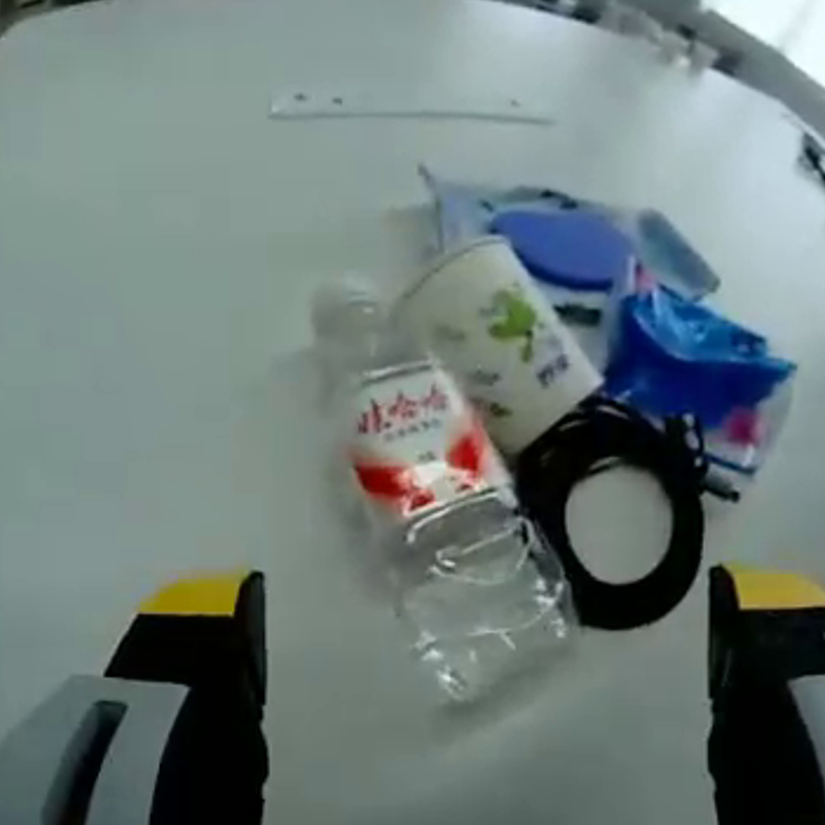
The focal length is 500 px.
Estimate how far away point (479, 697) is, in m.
0.163
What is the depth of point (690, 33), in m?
1.741
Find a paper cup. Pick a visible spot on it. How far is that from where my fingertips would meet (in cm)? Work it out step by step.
Where the fingertips would meet: pixel (460, 557), depth: about 12.4 cm
Paper cup: pixel (476, 308), depth: about 20.2 cm
Forward = object depth - fingertip depth = 20.2 - 12.4 = 7.8 cm
Right of the fingertips: about 0.5 cm
Down from the fingertips: about -7.4 cm
Total distance = sqrt(forward^2 + right^2 + down^2) = sqrt(7.8^2 + 0.5^2 + (-7.4)^2) = 10.8 cm
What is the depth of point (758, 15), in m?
1.772
